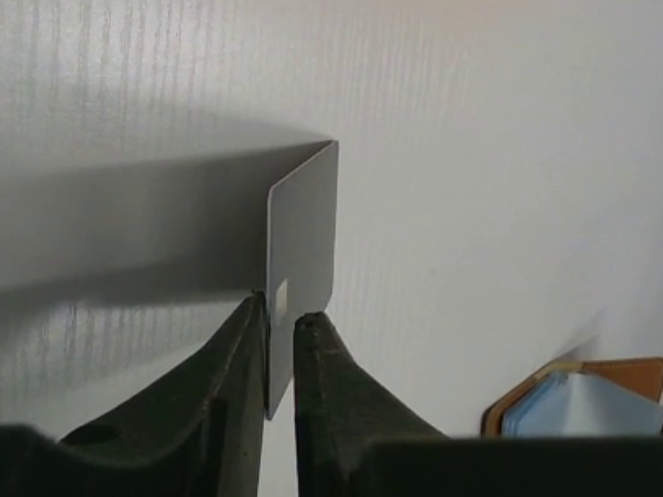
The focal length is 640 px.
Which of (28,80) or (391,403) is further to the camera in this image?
(28,80)

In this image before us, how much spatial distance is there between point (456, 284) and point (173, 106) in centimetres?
16.7

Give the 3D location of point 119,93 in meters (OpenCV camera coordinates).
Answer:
(-0.050, -0.036, 0.147)

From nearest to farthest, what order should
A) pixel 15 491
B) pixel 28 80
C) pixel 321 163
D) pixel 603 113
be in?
pixel 15 491 → pixel 28 80 → pixel 321 163 → pixel 603 113

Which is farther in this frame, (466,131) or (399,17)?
(466,131)

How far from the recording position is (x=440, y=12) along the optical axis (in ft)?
0.758

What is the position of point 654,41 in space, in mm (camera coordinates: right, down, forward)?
(200, -128, 399)

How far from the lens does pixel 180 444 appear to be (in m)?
0.070

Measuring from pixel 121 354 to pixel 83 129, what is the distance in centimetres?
5.8

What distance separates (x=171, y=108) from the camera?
0.519 ft

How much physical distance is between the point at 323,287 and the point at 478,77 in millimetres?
116

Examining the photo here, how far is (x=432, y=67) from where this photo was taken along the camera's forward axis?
235mm

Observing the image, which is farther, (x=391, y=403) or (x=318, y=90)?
(x=318, y=90)

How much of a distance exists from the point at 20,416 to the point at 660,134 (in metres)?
0.443

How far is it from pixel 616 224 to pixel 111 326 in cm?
36.2

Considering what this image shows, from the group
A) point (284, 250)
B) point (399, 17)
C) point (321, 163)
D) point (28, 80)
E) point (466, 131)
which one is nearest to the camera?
point (28, 80)

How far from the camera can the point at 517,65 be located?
28.1 cm

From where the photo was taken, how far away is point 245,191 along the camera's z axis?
18.2cm

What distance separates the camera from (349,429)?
7.9cm

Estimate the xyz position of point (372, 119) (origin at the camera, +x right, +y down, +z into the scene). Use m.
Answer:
(0.014, -0.044, 0.217)

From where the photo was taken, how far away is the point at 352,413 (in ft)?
0.277

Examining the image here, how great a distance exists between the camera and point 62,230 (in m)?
0.144

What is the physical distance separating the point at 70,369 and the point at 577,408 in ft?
1.089
